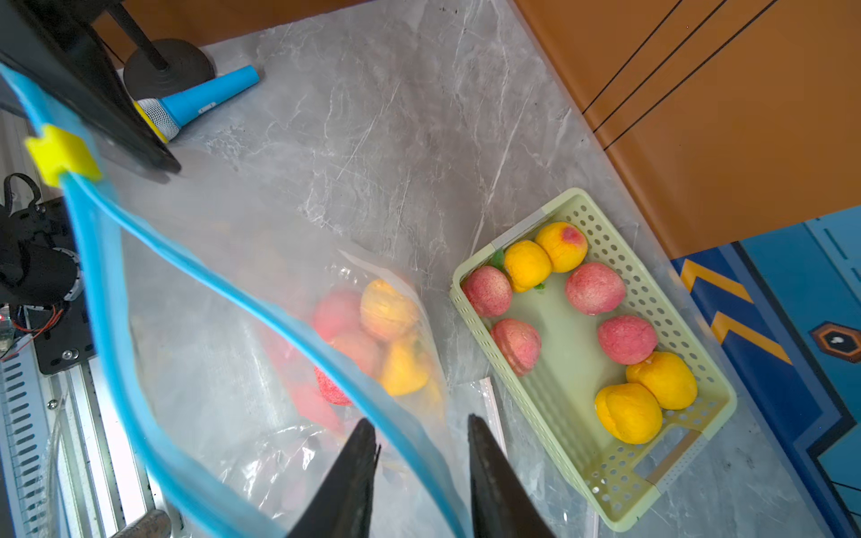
Is the pale green basket at x=554, y=393 within a radius of 60 centimetres around the gripper fingertips? Return a boolean. Answer: true
